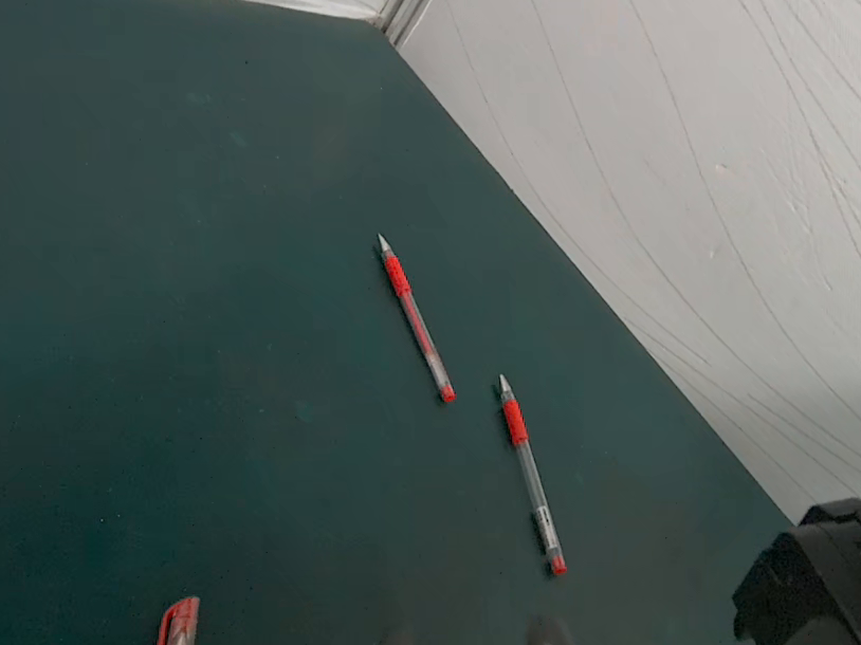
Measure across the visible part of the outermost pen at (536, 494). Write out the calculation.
Actual size ≈ 12.9 cm
Edge pixels: (502, 375), (559, 574)
Size in the image = √((559 - 502)² + (574 - 375)²) = 207 px
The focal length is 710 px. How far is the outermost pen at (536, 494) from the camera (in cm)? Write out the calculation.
Distance from the camera = focal length · actual size / size in the image = 710 · 12.9 / 207 = 44.2 cm
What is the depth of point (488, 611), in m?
0.37
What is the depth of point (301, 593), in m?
0.32
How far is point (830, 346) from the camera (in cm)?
62.1
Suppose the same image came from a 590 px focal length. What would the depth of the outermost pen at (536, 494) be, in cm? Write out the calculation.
Distance from the camera = focal length · actual size / size in the image = 590 · 12.9 / 207 = 36.8 cm
